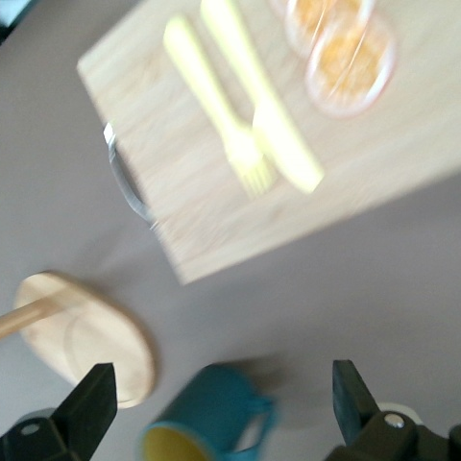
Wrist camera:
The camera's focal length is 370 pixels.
Q1. Give the pixel coordinates of any cup.
A1. column 206, row 421

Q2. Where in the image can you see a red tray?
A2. Not in frame

